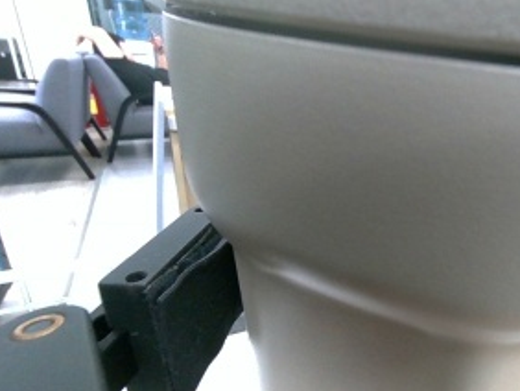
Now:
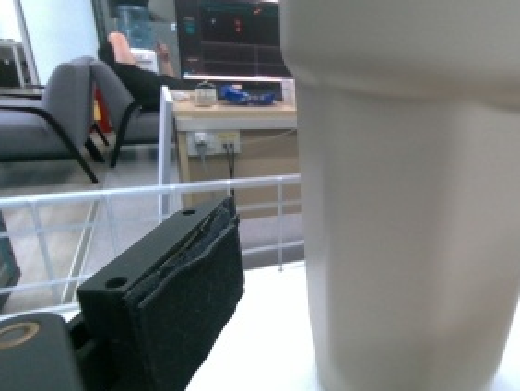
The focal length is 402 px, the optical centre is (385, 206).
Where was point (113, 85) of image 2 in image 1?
[108, 80]
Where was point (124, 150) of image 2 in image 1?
[121, 144]
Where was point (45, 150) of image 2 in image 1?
[40, 146]
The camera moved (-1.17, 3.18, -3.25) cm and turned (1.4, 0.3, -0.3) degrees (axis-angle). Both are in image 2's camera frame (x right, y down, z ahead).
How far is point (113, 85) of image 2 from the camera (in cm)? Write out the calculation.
In image 1: (108, 80)
Lens distortion: small
Corrected for the turn = (108, 80) rotated by (-1.4, -0.3, 0.3) degrees = (108, 89)
Shift in x = 108 − 113 = -5 px, too small to triangulate
Estimated depth ≈ 303.0 cm
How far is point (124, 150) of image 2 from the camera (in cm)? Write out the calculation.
In image 1: (121, 144)
Lens distortion: small
Corrected for the turn = (121, 144) rotated by (-1.4, -0.3, 0.3) degrees = (119, 152)
Shift in x = 119 − 124 = -5 px, too small to triangulate
Estimated depth ≈ 352.9 cm
